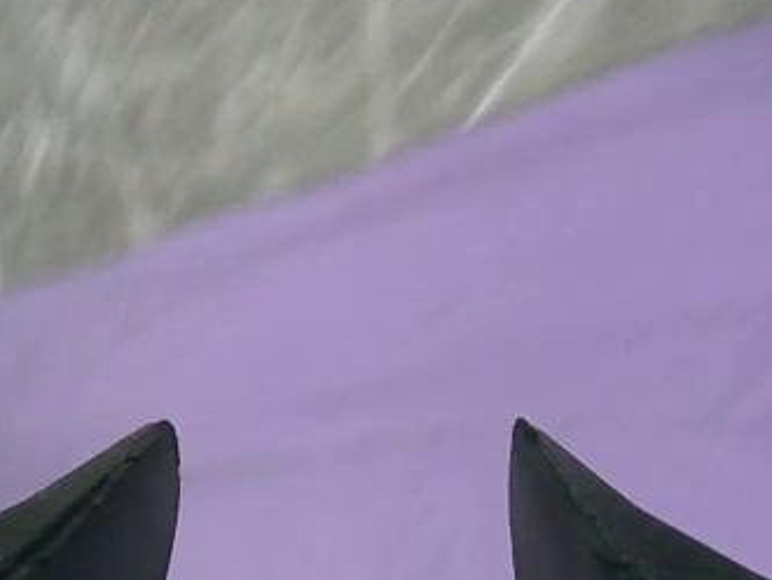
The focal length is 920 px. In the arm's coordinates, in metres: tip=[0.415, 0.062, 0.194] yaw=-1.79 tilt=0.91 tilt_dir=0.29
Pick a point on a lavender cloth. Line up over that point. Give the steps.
Lavender cloth: at (766, 267)
Spot straight below the gripper: (652, 340)
Gap right in the picture ≈ 0.033 m
Gap up in the picture ≈ 0.024 m
Picture right, in the arm's axes = (cos(yaw), sin(yaw)) = (cos(-1.79), sin(-1.79)) = (-0.217, -0.976)
Picture up, in the arm's axes = (-sin(yaw), cos(yaw)) = (0.976, -0.217)
Move = gap right × picture right + gap up × picture up = 0.033 × (-0.217, -0.976) + 0.024 × (0.976, -0.217) = (0.016, -0.037) m
New position = tip + move = (0.415, 0.062) + (0.016, -0.037) = (0.431, 0.025) m
Length of the move = √(0.016² + (-0.037)²) = 0.040 m
Lined up to begin with (within 0.02 m)? 0.040 ≥ 0.02, so no
